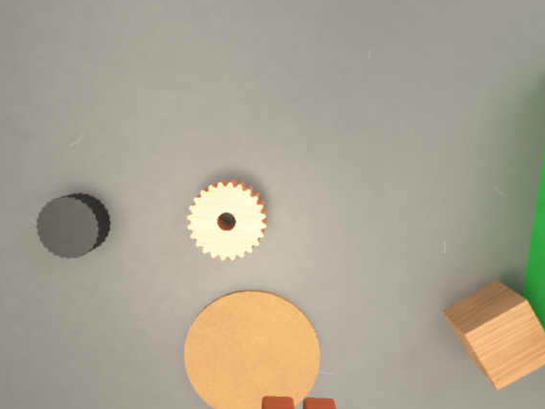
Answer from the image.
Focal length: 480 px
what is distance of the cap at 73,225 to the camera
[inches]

11.5 in.

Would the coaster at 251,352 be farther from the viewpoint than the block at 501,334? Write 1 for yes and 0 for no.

1

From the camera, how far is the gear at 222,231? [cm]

29.0 cm.

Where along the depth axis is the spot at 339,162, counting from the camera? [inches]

12.1 in.

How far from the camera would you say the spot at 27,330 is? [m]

0.326 m.

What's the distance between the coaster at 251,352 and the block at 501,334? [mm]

155 mm.

